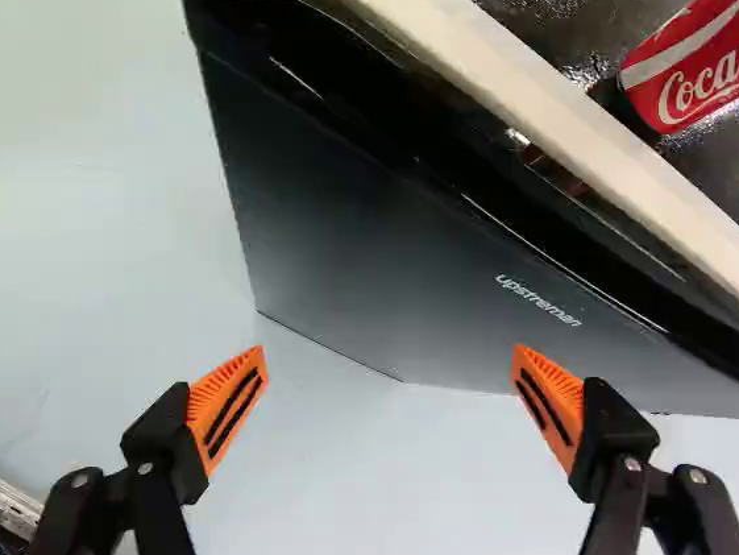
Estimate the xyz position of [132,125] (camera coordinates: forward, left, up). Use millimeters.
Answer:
(902, 647, 414)

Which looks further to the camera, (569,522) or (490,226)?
(569,522)

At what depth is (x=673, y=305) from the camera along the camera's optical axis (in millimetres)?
179

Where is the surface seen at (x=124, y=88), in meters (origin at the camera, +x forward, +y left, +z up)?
(0.922, 0.686, 0.528)

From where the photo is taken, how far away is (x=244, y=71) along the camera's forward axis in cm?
14.8

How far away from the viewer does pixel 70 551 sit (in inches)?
3.26

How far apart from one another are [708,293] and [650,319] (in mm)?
37

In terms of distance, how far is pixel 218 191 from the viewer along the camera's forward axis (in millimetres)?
923

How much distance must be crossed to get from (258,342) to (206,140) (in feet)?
1.993

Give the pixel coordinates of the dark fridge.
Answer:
(365, 219)

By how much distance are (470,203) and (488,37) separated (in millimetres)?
81

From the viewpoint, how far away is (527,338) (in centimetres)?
26.9

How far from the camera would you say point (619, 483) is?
92 millimetres

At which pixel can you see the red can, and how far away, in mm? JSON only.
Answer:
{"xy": [717, 49], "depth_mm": 147}

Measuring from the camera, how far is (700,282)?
0.174 metres

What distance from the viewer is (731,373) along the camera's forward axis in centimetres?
19.1

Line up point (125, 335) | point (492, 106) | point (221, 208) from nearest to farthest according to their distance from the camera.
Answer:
point (492, 106) < point (125, 335) < point (221, 208)

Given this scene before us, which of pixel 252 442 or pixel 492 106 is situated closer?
pixel 492 106
